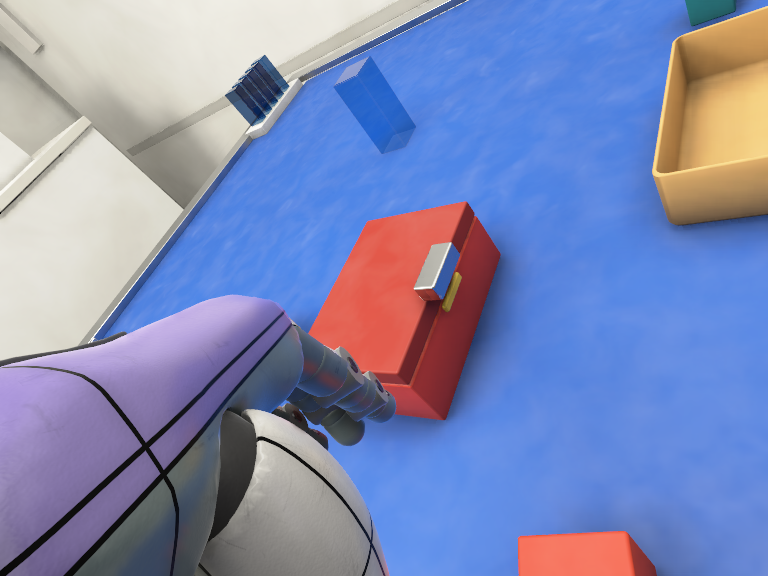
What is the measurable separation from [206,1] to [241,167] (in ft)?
3.274

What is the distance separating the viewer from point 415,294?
0.375 meters

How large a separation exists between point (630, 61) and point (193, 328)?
1.861 feet

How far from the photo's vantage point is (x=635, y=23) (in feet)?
1.857

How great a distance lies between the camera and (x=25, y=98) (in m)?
2.460

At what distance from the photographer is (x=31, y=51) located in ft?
7.360

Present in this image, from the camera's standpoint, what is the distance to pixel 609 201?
0.419m

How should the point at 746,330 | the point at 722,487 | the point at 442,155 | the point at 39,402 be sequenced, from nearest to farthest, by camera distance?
the point at 39,402 < the point at 722,487 < the point at 746,330 < the point at 442,155

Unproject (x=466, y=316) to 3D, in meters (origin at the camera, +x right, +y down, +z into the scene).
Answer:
(0.064, 0.022, 0.402)

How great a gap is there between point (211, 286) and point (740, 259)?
0.653 metres

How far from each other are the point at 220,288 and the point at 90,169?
1.597 metres

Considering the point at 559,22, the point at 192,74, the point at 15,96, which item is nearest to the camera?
the point at 559,22

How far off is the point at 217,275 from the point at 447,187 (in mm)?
394

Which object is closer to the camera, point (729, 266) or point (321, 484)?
point (321, 484)

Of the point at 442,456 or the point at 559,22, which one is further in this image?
the point at 559,22

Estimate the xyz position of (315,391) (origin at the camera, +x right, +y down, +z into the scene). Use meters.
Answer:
(-0.022, 0.033, 0.166)

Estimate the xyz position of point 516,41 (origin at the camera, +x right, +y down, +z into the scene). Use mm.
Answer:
(182, -338, 707)

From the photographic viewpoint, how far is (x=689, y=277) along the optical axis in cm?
33.6

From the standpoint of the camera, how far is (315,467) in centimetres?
9.0

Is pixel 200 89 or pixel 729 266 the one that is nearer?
pixel 729 266

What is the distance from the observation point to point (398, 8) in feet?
4.852

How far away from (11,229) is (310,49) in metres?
1.198

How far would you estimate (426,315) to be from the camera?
362 mm
